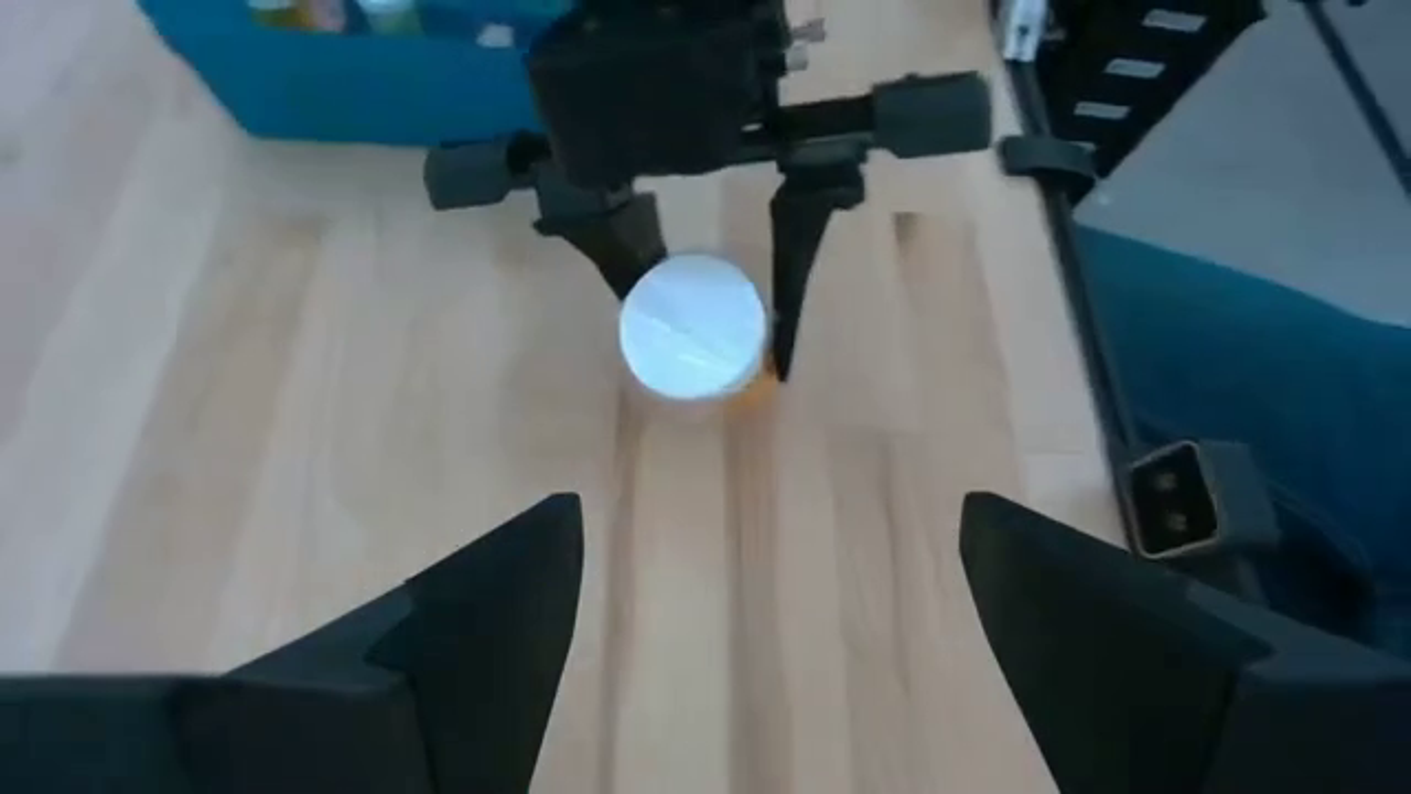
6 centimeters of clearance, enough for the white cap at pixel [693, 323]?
yep
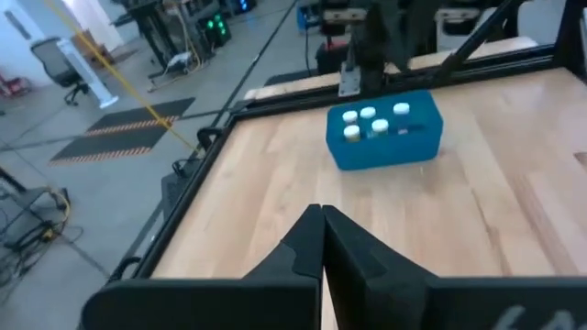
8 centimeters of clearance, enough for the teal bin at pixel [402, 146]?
nope
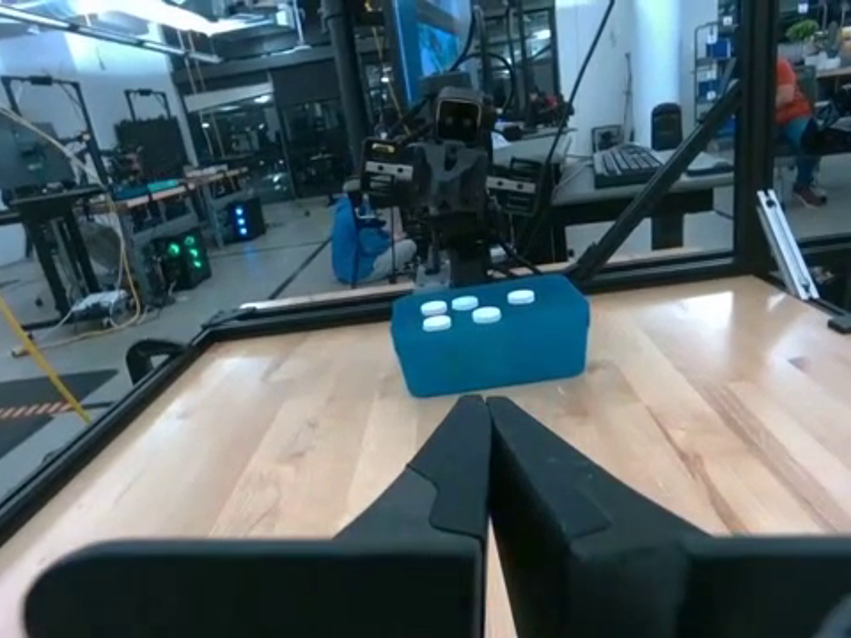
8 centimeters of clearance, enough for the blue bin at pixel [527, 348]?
nope
